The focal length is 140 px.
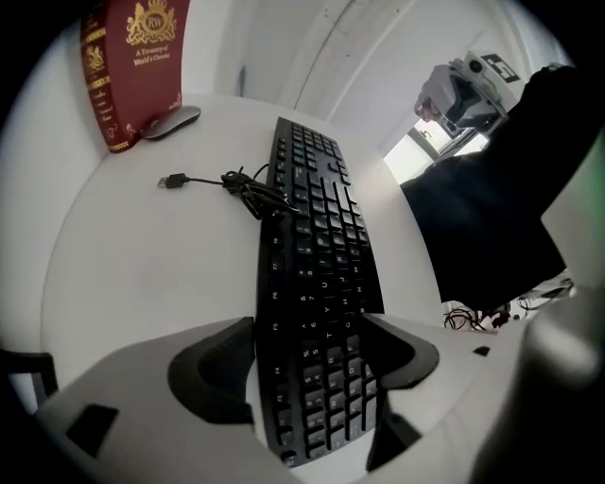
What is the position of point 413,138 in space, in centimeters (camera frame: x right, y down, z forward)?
(93.9, -89.7, 87.3)

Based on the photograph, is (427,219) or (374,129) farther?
(374,129)

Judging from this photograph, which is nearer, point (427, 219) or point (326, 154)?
point (326, 154)

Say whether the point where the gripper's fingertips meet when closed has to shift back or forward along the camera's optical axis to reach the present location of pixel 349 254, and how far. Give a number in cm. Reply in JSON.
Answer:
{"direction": "forward", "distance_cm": 2.5}

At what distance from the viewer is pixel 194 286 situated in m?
0.094

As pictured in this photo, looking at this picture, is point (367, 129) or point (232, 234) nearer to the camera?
point (232, 234)

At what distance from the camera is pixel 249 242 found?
4.92 inches

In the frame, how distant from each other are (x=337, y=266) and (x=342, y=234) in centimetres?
3.3

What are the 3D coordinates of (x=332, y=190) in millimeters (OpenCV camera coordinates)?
(34, -62, 160)

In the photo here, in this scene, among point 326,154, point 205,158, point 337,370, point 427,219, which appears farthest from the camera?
point 427,219

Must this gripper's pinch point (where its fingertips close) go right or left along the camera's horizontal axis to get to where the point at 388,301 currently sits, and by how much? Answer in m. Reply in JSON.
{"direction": "right", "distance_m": 0.097}

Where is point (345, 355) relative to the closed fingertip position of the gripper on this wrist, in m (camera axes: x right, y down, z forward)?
(0.030, 0.050, -0.002)

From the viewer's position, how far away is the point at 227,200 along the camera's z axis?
13.2 centimetres

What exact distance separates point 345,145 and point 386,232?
23.7 centimetres

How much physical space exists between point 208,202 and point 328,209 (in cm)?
12.4

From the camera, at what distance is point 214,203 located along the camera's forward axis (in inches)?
4.96

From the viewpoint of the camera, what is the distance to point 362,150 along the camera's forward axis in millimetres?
324

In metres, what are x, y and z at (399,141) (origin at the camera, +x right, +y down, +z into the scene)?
(0.731, -0.781, 0.831)

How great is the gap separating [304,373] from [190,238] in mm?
145

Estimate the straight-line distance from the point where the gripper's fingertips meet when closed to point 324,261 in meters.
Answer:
0.043

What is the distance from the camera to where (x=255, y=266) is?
4.68 inches

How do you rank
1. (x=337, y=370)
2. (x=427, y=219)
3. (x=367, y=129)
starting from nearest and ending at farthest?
(x=337, y=370) → (x=427, y=219) → (x=367, y=129)

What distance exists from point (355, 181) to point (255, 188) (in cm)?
18.3

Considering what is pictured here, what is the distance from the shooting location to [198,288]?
9.5 cm

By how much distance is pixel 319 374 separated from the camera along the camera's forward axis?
8.6 centimetres

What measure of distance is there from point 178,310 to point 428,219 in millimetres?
430

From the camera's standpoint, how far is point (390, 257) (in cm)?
18.9
